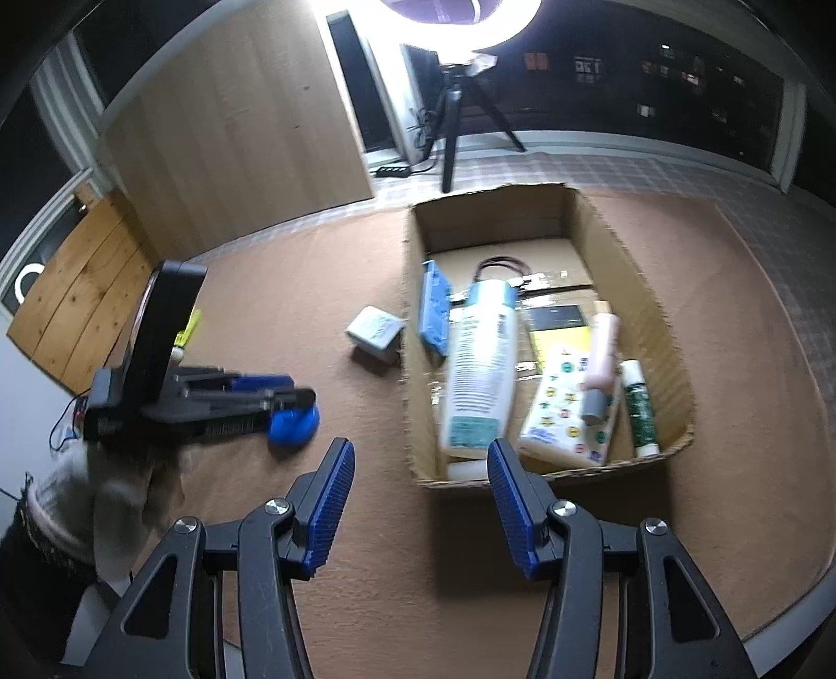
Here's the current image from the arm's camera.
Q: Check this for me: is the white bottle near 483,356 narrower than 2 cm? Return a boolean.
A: false
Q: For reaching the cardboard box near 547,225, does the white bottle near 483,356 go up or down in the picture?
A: up
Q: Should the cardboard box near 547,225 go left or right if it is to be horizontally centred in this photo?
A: left
